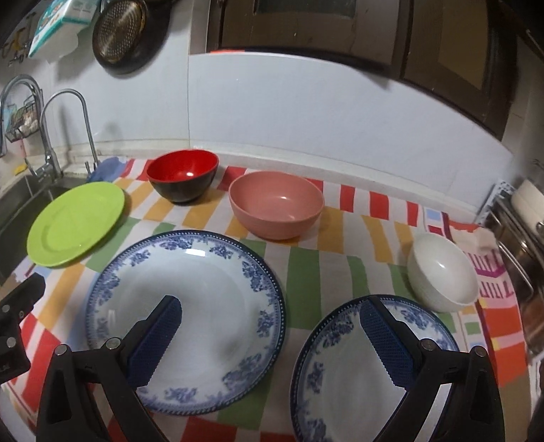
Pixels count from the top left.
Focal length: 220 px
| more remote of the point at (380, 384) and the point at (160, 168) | point at (160, 168) |
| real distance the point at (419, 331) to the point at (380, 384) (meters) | 0.079 |
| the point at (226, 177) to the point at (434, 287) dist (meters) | 0.350 |
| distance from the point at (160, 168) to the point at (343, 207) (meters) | 0.307 |
